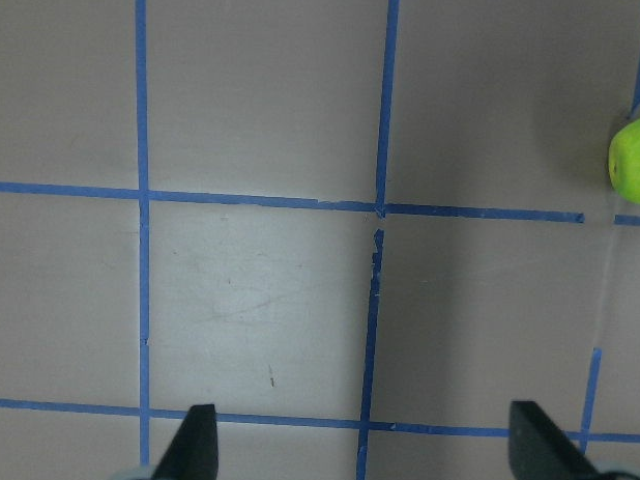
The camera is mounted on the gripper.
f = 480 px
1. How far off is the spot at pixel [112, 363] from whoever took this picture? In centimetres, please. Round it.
52
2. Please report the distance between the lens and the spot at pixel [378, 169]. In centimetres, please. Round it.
48
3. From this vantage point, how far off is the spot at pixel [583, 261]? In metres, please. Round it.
0.49
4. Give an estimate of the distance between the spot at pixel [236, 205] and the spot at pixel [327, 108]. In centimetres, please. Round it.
13
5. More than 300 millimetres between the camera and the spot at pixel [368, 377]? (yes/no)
Yes.
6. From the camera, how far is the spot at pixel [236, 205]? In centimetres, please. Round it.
49
